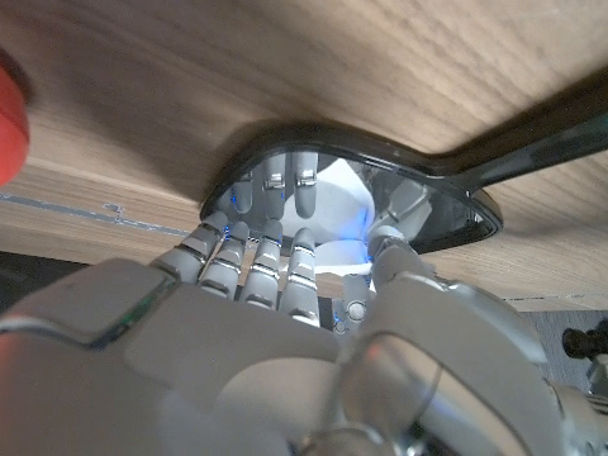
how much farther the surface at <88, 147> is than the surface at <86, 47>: 1.9 inches
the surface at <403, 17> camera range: 3.1 inches
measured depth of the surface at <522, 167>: 5.0 inches
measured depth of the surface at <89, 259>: 15.0 inches
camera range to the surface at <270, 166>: 4.8 inches
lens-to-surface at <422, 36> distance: 3.3 inches
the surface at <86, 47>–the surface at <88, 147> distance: 2.5 inches
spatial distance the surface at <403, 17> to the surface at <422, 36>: 0.3 inches
